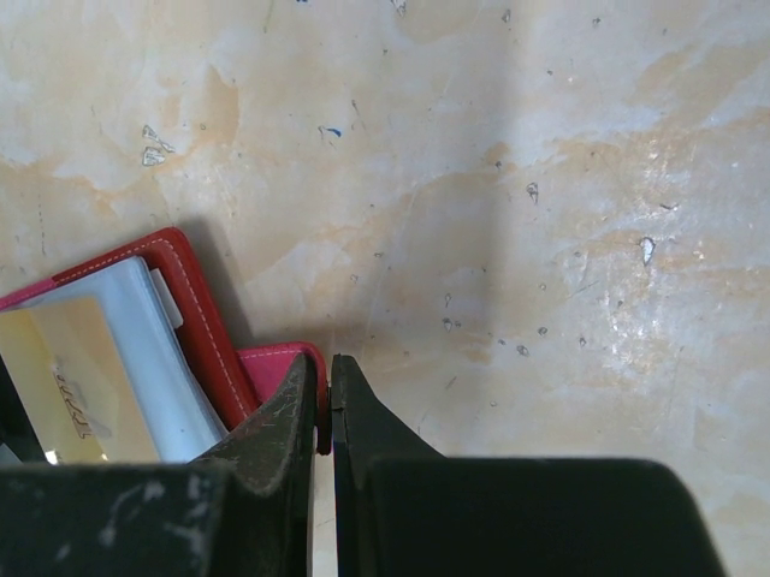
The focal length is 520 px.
> How far am I from the gold card at x=52, y=337, measured at the fingertips? (in millimeters) A rough figure will do.
about 96 millimeters
